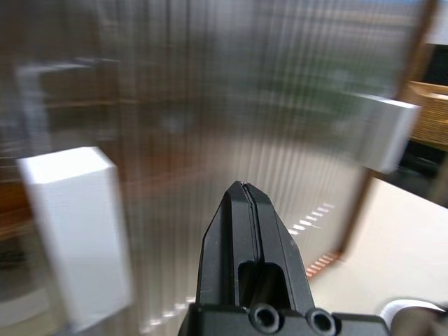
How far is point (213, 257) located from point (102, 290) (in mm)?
50

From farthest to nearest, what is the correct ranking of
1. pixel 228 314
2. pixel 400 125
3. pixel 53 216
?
pixel 400 125 > pixel 53 216 > pixel 228 314

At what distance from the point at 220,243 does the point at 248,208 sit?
0.053 feet

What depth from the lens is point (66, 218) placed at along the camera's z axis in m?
0.079

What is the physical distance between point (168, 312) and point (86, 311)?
7.4 centimetres

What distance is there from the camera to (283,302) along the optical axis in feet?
0.212

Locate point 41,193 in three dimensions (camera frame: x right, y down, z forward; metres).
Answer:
(-0.048, 0.007, 0.072)

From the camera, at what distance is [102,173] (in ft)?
0.263

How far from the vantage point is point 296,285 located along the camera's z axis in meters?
0.065

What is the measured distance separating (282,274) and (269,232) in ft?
0.044

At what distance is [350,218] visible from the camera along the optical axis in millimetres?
292

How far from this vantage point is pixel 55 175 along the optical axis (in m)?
0.074

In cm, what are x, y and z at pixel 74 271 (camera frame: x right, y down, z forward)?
(-4.7, 3.2, 8.5)

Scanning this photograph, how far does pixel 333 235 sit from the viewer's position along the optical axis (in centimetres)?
28.6

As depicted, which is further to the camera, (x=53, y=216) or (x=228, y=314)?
(x=53, y=216)

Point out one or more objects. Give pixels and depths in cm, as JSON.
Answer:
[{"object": "white handle", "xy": [78, 231], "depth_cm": 8.1}]

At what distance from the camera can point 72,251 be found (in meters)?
0.082

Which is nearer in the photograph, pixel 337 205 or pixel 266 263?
pixel 266 263
